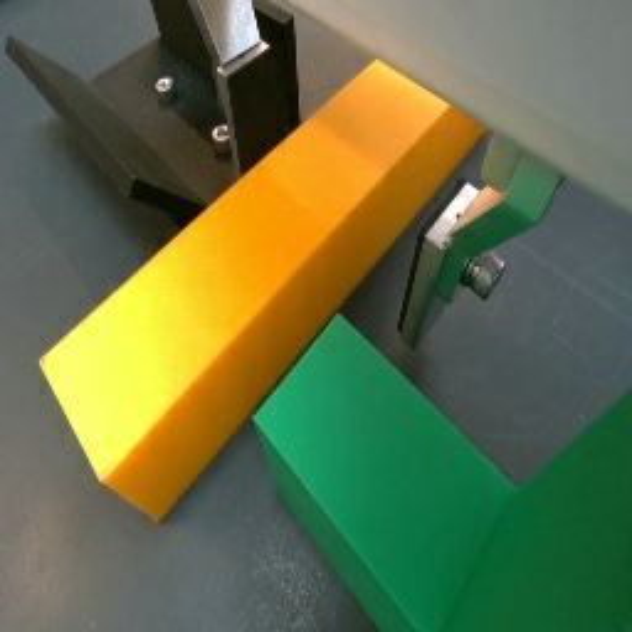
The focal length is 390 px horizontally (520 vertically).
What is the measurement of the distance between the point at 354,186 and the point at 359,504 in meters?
0.08

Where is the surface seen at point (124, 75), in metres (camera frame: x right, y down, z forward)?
(-0.109, -0.106, 0.225)

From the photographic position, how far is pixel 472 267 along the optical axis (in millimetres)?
102

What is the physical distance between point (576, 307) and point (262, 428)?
13.3 centimetres

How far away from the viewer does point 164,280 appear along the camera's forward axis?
119 mm

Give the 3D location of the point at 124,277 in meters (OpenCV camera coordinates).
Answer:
(-0.081, -0.013, 0.169)

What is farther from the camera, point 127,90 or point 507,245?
point 127,90

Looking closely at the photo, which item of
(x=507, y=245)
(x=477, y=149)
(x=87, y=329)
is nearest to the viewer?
(x=87, y=329)

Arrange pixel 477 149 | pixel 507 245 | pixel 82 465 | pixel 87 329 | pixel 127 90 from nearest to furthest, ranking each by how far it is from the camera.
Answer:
pixel 87 329 → pixel 82 465 → pixel 507 245 → pixel 477 149 → pixel 127 90

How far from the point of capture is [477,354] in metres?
0.14

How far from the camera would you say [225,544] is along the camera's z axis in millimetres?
121

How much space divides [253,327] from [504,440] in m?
0.09

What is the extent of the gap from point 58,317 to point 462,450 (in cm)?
16.2

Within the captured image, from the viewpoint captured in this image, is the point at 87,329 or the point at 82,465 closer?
the point at 87,329

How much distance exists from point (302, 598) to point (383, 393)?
0.06m

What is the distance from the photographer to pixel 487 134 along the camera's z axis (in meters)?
0.20

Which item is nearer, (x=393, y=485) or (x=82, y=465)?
(x=393, y=485)

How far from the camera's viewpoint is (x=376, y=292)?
15.8 cm

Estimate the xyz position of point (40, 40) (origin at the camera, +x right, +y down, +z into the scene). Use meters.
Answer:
(-0.185, -0.142, 0.263)

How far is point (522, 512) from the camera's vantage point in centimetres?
6.3

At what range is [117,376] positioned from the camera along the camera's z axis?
4.14 inches

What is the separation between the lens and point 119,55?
250 mm

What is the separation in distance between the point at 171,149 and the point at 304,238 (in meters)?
0.11
